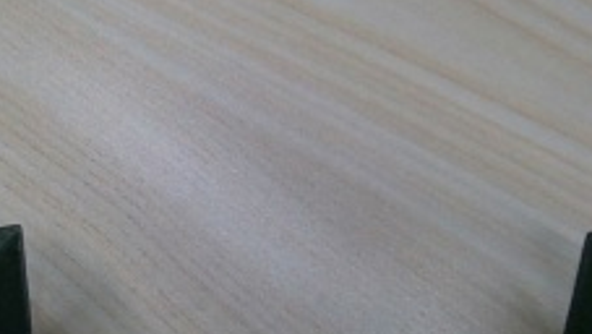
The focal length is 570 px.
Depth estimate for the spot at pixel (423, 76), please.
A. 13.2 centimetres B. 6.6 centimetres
A.
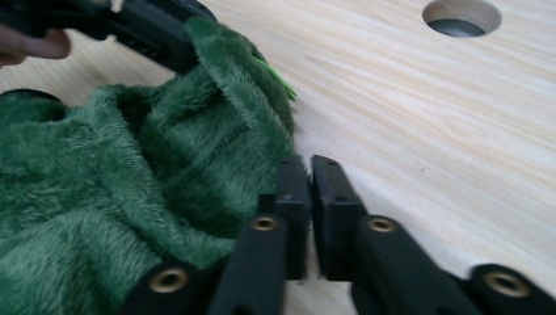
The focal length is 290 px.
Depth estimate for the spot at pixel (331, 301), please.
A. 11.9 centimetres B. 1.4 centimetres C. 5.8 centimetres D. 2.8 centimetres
A.
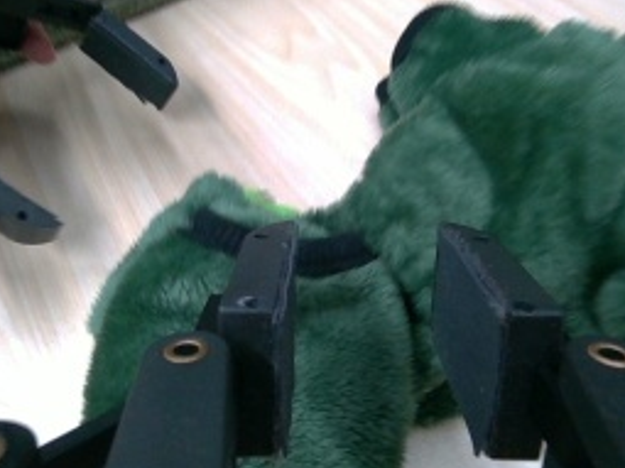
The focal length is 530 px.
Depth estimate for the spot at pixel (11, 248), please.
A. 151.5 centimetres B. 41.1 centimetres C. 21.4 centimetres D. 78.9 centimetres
C.
